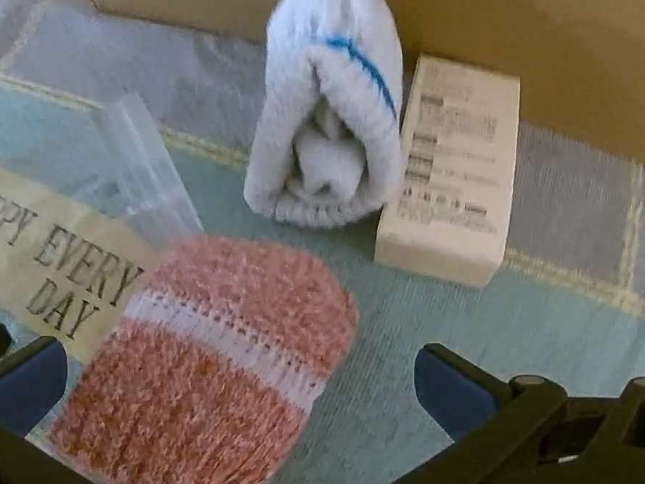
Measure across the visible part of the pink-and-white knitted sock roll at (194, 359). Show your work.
True span ≈ 5.9 cm
Edges: (121, 316), (304, 425)
Span in pixels = sqrt((304 - 121)^2 + (425 - 316)^2) = 213 px
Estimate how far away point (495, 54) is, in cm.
17.1
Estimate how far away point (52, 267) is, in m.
0.20
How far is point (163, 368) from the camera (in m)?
0.14
